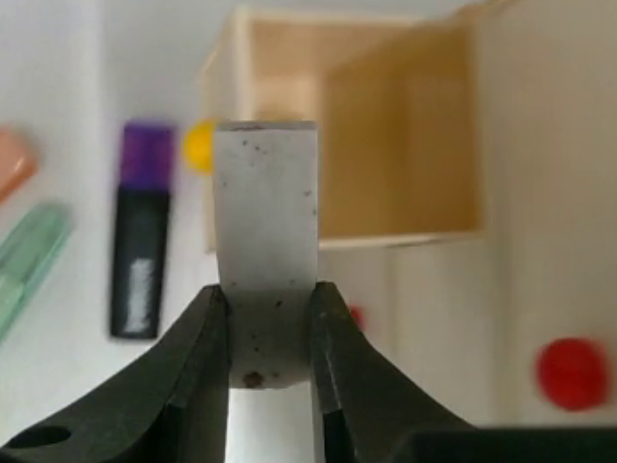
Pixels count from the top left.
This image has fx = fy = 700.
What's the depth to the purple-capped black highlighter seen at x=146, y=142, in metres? 0.336 metres
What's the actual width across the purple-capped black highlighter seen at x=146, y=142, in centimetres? 2.5 centimetres
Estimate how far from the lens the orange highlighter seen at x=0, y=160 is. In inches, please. 12.5 inches
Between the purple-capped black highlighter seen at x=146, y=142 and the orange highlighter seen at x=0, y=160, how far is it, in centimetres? 6.6 centimetres
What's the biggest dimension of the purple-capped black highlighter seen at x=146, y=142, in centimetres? 10.2 centimetres
